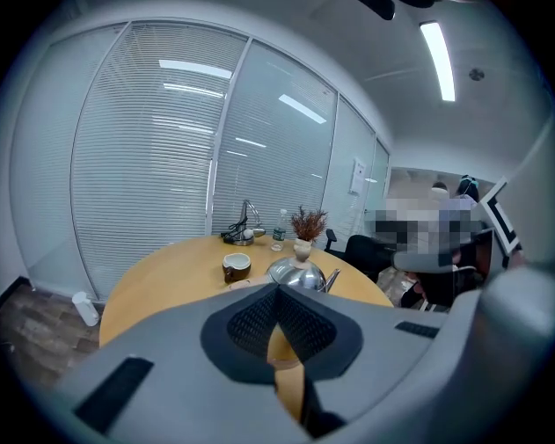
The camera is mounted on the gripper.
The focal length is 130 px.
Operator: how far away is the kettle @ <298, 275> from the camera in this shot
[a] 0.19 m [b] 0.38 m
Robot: a
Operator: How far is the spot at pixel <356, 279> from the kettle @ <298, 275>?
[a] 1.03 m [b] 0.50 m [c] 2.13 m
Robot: b
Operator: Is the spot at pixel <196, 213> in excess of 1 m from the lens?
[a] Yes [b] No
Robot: b
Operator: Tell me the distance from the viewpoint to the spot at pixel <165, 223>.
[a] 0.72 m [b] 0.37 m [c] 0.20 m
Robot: a
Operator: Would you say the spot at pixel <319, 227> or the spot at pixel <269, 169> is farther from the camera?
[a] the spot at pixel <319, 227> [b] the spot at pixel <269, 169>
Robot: b
